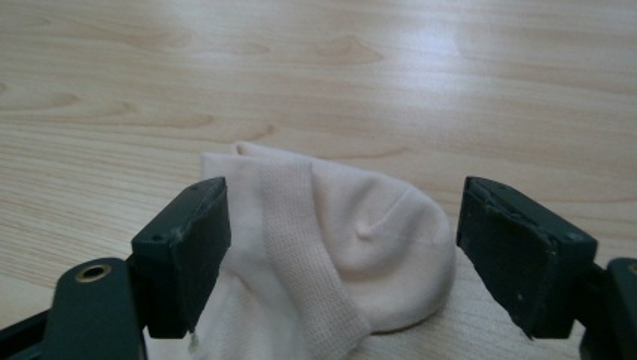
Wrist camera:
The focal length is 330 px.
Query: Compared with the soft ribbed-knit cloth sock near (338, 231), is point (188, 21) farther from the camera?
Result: yes
